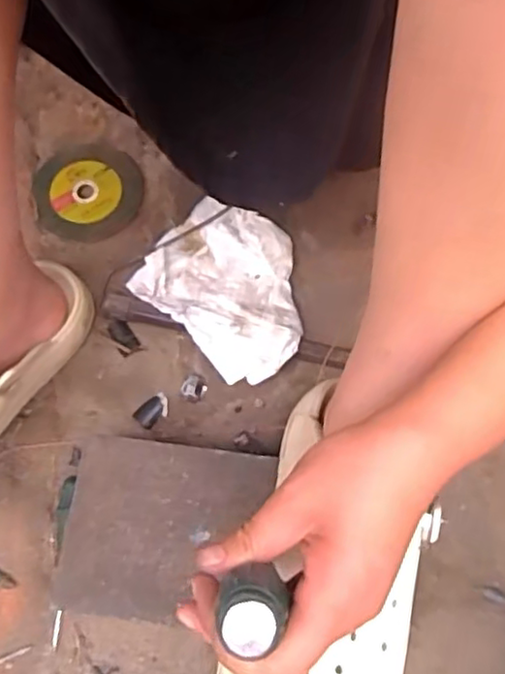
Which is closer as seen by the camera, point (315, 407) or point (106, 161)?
point (315, 407)

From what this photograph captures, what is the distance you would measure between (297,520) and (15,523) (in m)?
0.308

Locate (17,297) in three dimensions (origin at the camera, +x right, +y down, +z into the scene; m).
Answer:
(-0.173, -0.030, 0.481)

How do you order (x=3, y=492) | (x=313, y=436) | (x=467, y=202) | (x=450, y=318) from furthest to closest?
(x=3, y=492), (x=313, y=436), (x=450, y=318), (x=467, y=202)

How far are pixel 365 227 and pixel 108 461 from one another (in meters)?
0.313

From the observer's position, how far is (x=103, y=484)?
0.472 metres

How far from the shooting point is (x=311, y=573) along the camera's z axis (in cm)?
28.0

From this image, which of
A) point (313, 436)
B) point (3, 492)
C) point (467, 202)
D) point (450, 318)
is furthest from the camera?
point (3, 492)

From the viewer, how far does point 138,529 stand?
0.464 meters

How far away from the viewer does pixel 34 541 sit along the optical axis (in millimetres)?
512

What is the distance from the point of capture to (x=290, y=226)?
59.2 cm

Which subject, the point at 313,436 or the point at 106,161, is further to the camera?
the point at 106,161

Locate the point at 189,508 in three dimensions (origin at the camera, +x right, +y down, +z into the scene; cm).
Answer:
(-4.4, 12.0, 46.9)

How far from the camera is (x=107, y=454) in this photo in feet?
1.571

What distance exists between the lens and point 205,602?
310 millimetres

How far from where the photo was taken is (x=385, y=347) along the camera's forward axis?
1.148ft

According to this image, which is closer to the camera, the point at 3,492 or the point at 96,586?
the point at 96,586

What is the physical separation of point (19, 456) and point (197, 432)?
0.144 meters

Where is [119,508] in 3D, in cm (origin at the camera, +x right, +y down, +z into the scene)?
(-9.3, 12.0, 46.7)

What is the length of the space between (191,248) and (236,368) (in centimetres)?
12.3

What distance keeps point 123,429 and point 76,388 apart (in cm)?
5.4

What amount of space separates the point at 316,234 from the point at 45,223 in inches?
9.80

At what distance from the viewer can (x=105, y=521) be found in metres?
0.464
